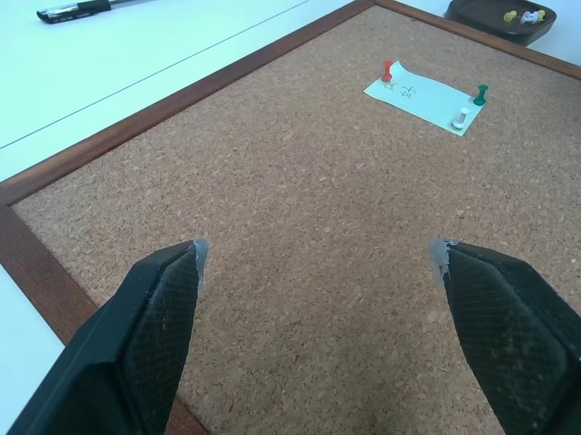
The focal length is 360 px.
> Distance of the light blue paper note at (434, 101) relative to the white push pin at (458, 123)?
Close to 0.030 m.
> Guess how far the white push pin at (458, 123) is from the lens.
That's 0.239 m.
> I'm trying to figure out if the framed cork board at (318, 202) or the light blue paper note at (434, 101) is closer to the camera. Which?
the framed cork board
